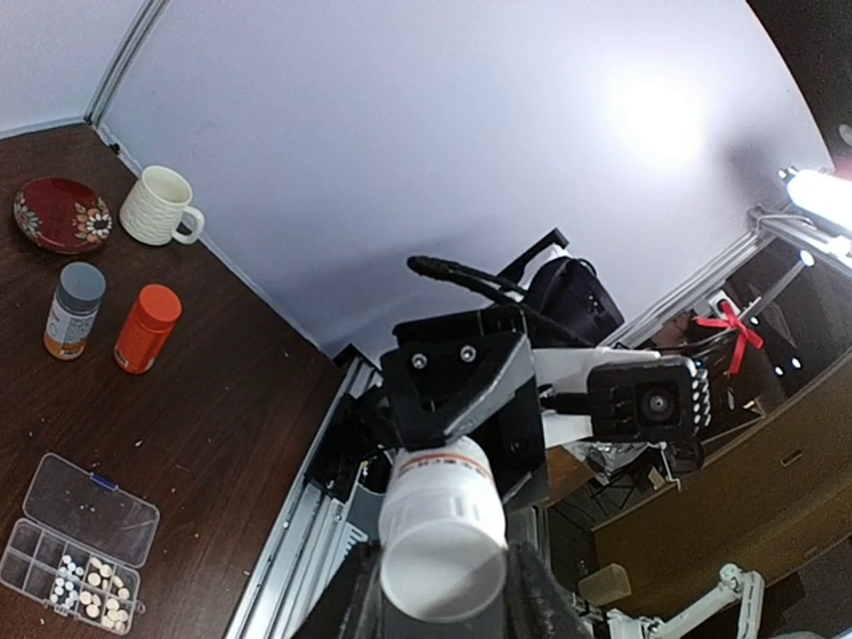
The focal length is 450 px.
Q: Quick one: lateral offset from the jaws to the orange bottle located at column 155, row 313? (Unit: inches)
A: The off-center distance of the orange bottle located at column 155, row 313 from the gripper centerline is 11.9 inches left.
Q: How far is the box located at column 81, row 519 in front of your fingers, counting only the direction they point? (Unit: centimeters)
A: The fingertips would draw even with the box located at column 81, row 519 after a forward move of 13.7 centimeters.
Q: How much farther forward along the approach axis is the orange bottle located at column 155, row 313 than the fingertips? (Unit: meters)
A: Looking down the gripper's axis, the fingertips are behind the orange bottle located at column 155, row 313 by 0.313 meters.
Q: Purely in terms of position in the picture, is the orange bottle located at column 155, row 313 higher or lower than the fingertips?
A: In the picture, the orange bottle located at column 155, row 313 appears higher than the fingertips.
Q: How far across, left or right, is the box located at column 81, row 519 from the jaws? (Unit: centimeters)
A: The lateral move that lines the hand up with the box located at column 81, row 519 is 33.5 centimeters left.
